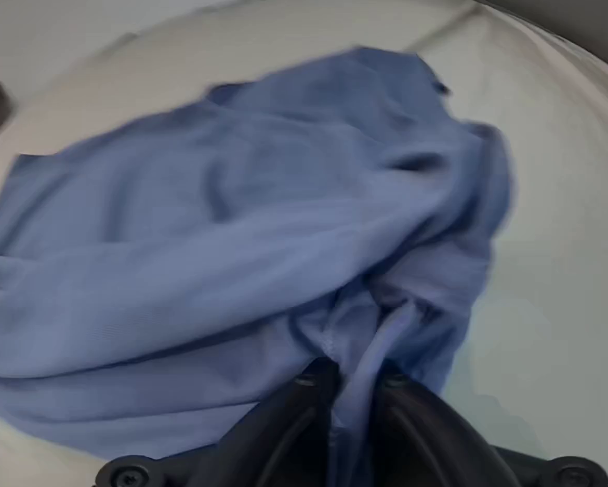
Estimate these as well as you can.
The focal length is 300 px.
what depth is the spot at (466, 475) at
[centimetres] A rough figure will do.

4 cm

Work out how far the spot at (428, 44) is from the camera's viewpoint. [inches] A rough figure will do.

15 in

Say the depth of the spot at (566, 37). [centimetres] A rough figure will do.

35 cm

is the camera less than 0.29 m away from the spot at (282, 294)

yep

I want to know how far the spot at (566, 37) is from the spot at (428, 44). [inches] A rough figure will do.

15 in

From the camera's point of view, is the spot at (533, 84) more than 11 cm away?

yep

